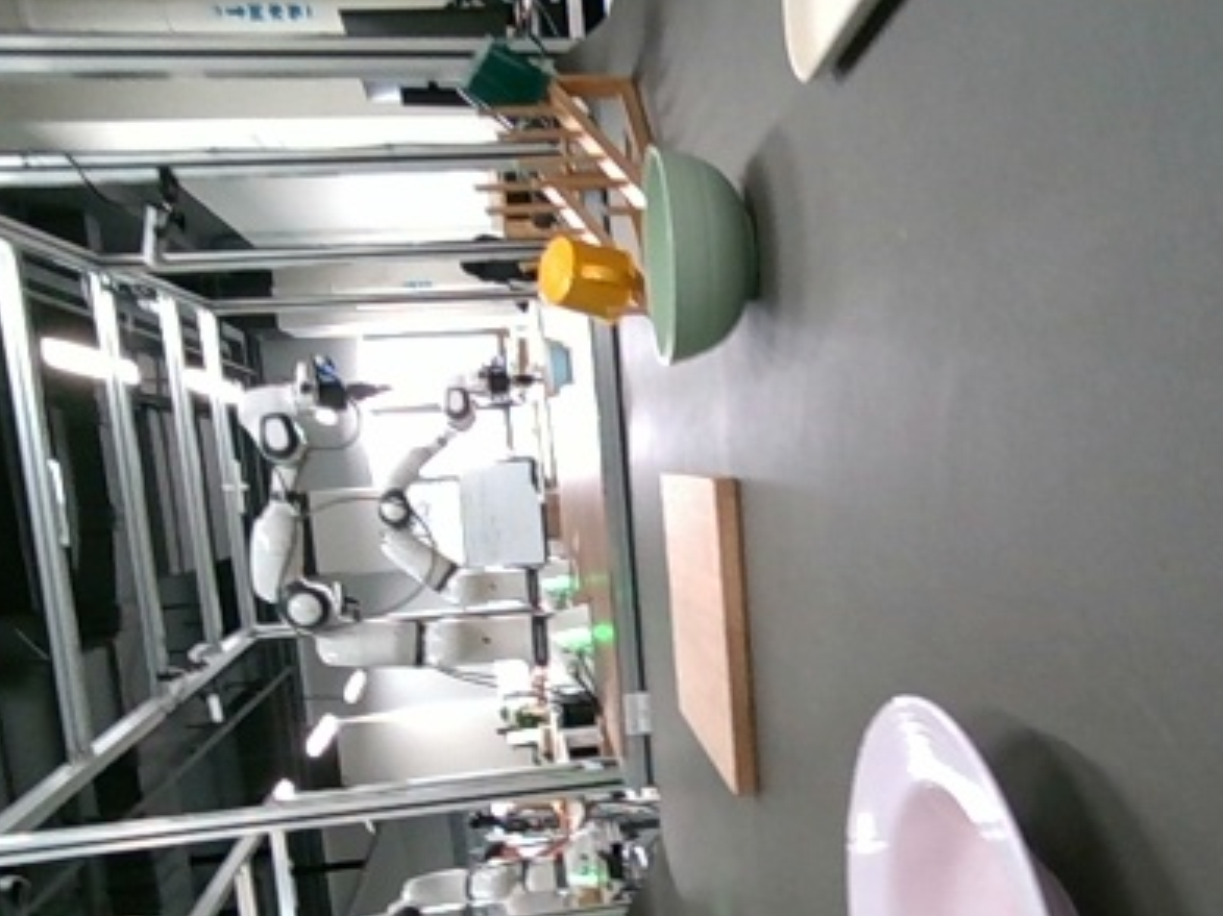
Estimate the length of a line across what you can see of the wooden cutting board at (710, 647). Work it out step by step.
Actual span: about 23.5 cm
Edge pixels: (699, 477), (718, 770)
Span in the image = sqrt((718 - 699)^2 + (770 - 477)^2) = 294 px
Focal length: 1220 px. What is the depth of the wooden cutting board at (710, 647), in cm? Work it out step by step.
Distance from the camera = focal length * actual span / span in the image = 1220 * 23.5 / 294 = 97.5 cm
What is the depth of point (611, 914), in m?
1.701
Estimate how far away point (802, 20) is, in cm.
55.2
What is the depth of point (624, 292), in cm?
114.5
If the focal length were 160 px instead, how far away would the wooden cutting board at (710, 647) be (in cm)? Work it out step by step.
Distance from the camera = focal length * actual span / span in the image = 160 * 23.5 / 294 = 12.8 cm
